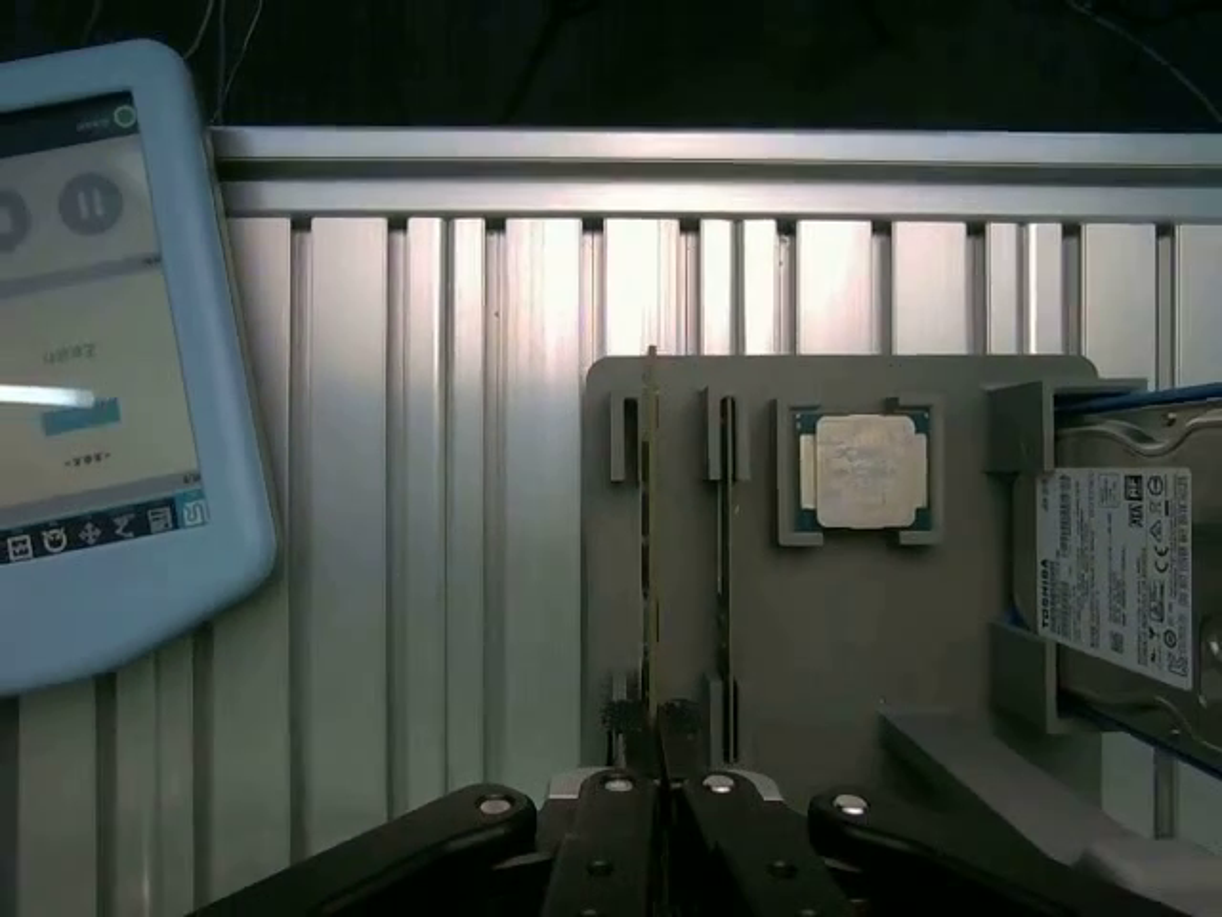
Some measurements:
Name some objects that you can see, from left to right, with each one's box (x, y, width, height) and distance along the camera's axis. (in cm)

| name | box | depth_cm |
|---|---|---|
| light blue tablet | [0, 42, 277, 653] | 27.1 |
| gray plastic tray | [582, 355, 514, 445] | 29.9 |

